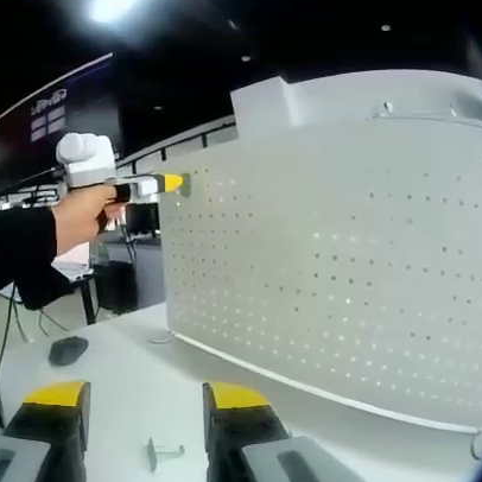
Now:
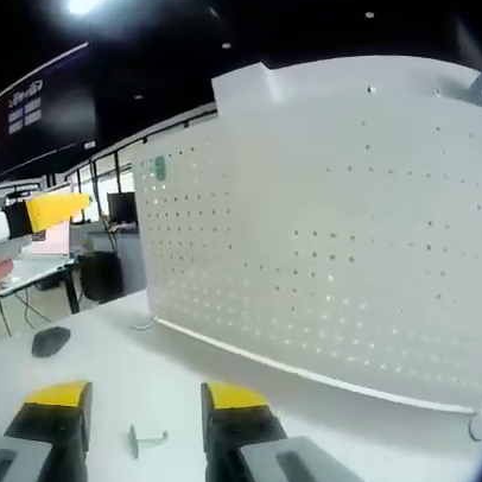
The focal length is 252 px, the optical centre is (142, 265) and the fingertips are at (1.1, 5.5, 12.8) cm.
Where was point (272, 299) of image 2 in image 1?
[290, 320]
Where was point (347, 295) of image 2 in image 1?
[363, 317]
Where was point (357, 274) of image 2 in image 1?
[373, 298]
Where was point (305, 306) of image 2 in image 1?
[322, 328]
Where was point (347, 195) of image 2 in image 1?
[364, 219]
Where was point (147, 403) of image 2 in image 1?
[164, 415]
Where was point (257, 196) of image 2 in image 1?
[279, 217]
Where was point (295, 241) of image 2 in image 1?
[312, 263]
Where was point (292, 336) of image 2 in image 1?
[308, 356]
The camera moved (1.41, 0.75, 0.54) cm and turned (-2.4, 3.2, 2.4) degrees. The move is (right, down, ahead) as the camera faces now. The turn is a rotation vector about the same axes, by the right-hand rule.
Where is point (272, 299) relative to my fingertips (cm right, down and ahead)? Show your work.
Match in image 1: (290, 320)
Lens distortion: too large to triangulate
Estimated depth ≈ 31.4 cm
Right of the camera ≈ 18.0 cm
Down from the camera ≈ 4.8 cm
From the fingertips = (right, down, depth) - fingertips = (18.0, 4.8, 31.4) - (1.1, 5.5, 12.8) = (16.9, -0.7, 18.6) cm
Between the fingers? no
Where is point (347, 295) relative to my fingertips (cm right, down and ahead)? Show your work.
Match in image 1: (363, 317)
Lens distortion: too large to triangulate
Estimated depth ≈ 22.5 cm
Right of the camera ≈ 24.4 cm
Down from the camera ≈ 3.5 cm
From the fingertips = (right, down, depth) - fingertips = (24.4, 3.5, 22.5) - (1.1, 5.5, 12.8) = (23.3, -2.0, 9.7) cm
Between the fingers? no
